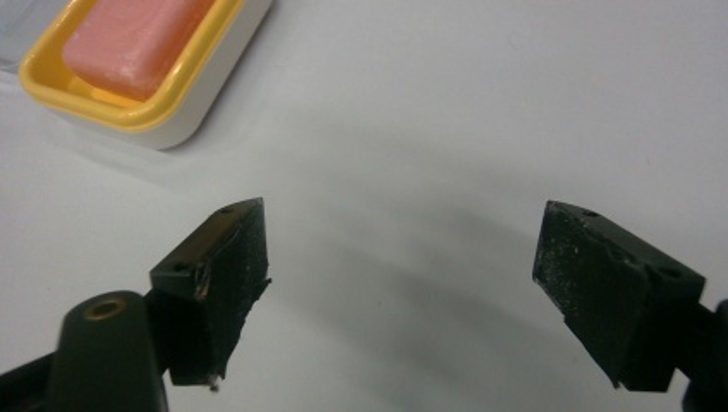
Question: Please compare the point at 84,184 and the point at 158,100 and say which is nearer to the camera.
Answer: the point at 158,100

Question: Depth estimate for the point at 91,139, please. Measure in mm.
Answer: 216 mm

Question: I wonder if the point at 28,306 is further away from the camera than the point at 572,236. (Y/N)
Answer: Y

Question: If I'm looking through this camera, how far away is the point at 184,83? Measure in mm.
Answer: 181 mm

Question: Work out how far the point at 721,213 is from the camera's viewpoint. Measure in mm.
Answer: 162 mm

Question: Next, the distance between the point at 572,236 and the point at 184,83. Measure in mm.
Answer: 179 mm

